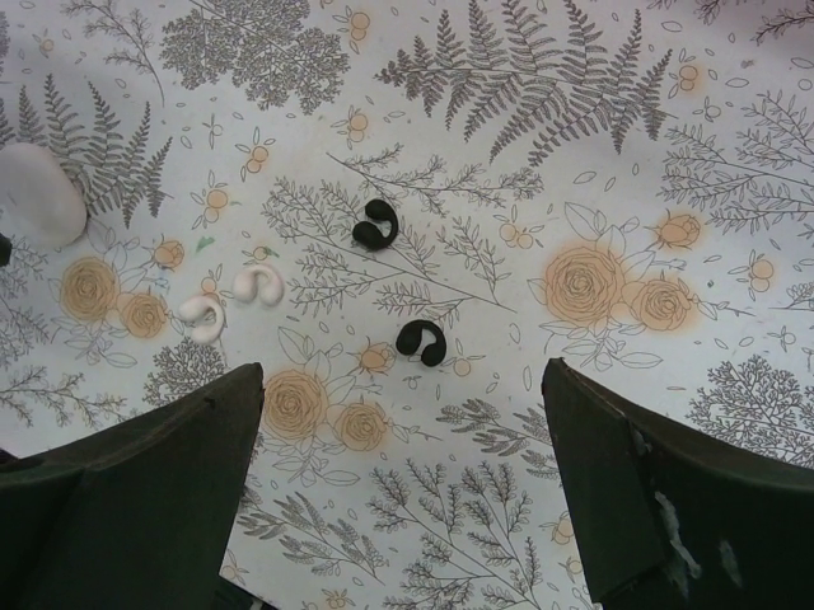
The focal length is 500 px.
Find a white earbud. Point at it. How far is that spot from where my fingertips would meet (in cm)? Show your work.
Where the fingertips would meet: pixel (402, 375), depth: about 14.9 cm
White earbud: pixel (244, 286), depth: about 28.0 cm
Ahead = object depth - fingertip depth = 28.0 - 14.9 = 13.1 cm
Right of the fingertips: about -9.0 cm
Down from the fingertips: about -3.3 cm
Distance = sqrt(ahead^2 + right^2 + down^2) = sqrt(13.1^2 + (-9.0)^2 + (-3.3)^2) = 16.2 cm
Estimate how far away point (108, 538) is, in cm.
7.3
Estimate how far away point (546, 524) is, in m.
0.261
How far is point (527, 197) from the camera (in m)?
0.269
